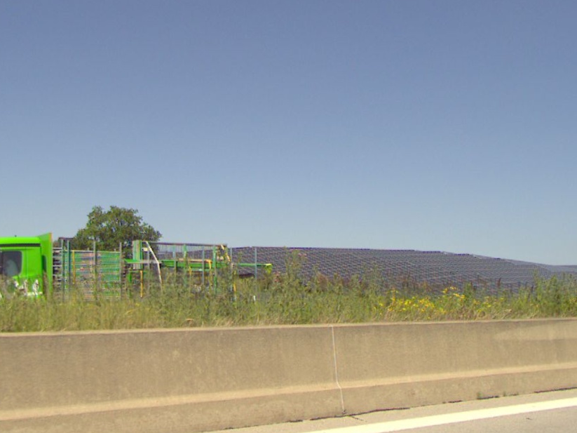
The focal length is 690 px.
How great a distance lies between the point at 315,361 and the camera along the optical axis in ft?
24.3

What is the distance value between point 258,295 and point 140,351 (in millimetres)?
2408

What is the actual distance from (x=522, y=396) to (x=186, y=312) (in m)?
4.30

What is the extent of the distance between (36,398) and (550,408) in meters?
5.54

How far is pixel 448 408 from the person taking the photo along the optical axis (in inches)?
302

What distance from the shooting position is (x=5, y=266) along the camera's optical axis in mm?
7296

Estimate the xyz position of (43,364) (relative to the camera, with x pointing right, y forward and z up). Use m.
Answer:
(-2.05, 5.49, -1.19)

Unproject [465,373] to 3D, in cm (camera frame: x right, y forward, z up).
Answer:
(214, 886, -187)

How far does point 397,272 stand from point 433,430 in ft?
19.0

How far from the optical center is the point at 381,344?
8088 mm

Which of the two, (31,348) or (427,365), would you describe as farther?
(427,365)

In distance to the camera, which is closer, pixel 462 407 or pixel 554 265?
pixel 462 407

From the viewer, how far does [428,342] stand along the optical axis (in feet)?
28.2

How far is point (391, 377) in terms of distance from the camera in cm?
801

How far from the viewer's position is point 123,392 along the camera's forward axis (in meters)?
5.88

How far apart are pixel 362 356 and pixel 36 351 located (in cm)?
381

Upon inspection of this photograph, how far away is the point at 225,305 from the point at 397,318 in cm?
204

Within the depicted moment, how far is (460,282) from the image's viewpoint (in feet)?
36.9

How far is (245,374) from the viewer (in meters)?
6.80

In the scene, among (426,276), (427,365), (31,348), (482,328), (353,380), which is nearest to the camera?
(31,348)

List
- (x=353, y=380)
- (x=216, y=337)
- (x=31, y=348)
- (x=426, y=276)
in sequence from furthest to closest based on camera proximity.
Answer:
(x=426, y=276) → (x=353, y=380) → (x=216, y=337) → (x=31, y=348)

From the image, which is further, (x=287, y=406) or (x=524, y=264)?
(x=524, y=264)

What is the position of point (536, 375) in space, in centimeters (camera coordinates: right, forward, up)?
(326, 976, -206)
